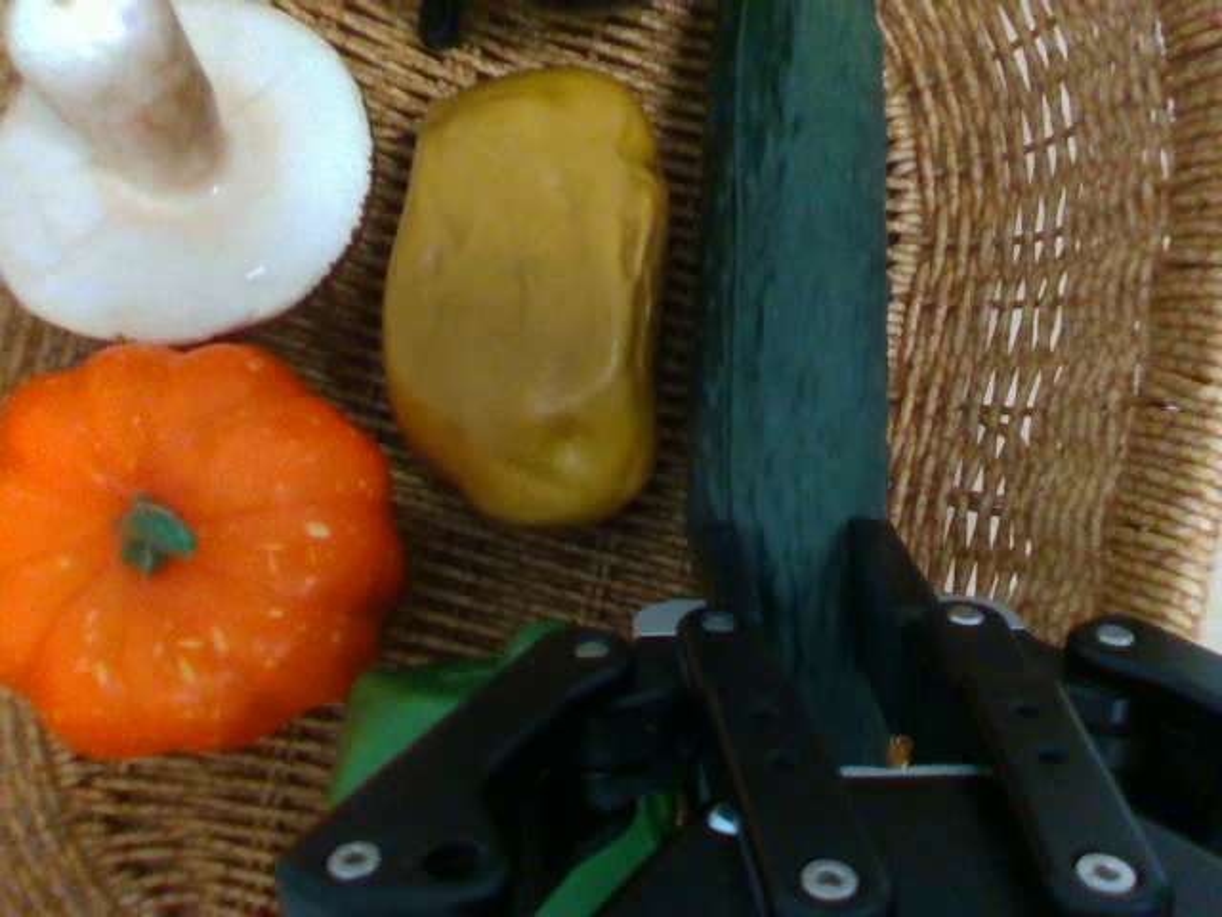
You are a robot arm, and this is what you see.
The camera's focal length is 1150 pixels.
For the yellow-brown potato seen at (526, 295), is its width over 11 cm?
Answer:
no
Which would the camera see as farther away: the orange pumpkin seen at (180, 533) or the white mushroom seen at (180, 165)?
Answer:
the white mushroom
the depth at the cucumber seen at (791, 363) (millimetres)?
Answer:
210 mm
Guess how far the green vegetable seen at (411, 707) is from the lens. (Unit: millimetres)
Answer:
195 mm
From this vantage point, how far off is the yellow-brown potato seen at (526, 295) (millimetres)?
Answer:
217 mm
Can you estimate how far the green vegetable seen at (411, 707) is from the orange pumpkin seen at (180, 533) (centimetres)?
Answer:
4.7 cm
